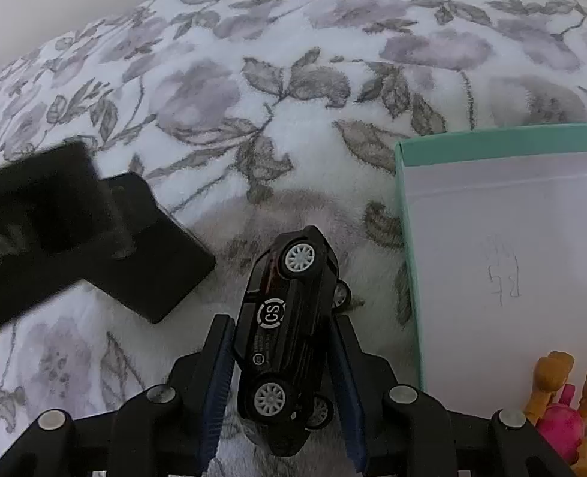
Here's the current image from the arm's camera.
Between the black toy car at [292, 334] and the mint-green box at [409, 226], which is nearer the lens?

The black toy car.

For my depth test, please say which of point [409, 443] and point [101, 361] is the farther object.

Point [101, 361].

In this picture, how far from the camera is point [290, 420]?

4.0 inches.

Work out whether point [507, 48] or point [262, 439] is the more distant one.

Point [507, 48].

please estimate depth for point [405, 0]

8.8 inches.

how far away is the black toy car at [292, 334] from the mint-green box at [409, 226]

2.3 inches.

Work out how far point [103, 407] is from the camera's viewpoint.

5.5 inches.

